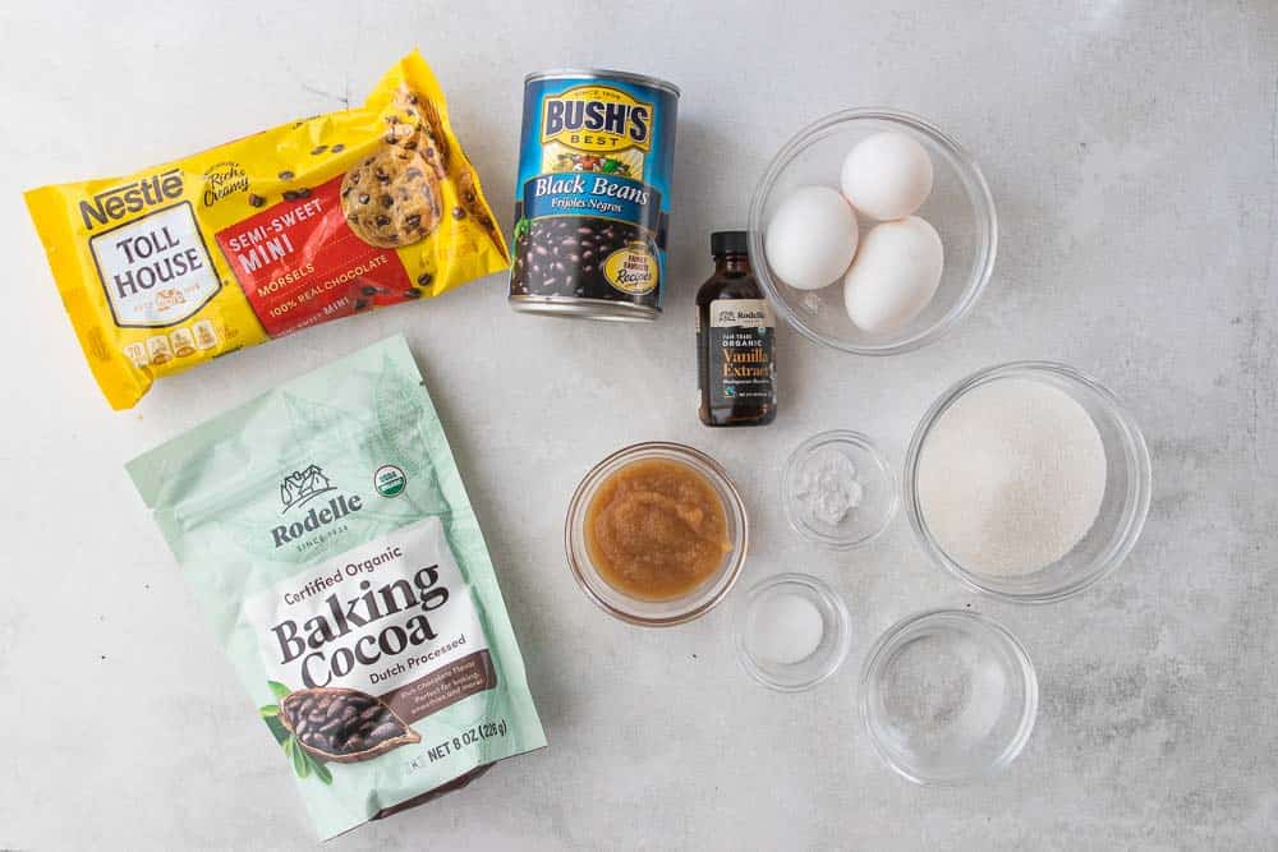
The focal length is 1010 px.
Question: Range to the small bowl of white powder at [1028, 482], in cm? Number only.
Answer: 46.0

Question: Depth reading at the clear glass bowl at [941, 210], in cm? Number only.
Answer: 50.0

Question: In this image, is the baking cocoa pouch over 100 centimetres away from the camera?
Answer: No

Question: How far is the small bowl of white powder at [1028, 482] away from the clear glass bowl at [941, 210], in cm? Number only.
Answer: 14.1

